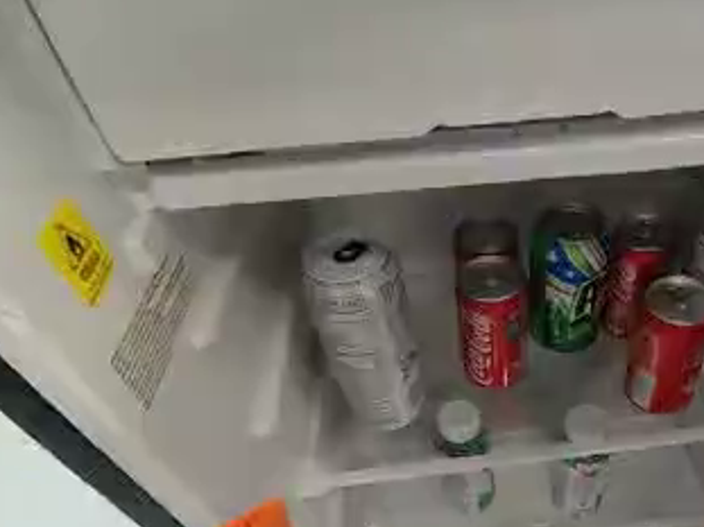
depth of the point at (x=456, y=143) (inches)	10.2
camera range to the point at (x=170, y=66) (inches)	9.4
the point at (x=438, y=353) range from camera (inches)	19.3
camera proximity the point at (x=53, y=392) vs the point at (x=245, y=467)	point at (x=53, y=392)
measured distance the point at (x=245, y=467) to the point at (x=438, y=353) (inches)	8.2
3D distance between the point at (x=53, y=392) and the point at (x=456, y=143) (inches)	7.4
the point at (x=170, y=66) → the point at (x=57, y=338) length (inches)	4.1
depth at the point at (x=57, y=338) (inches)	8.9
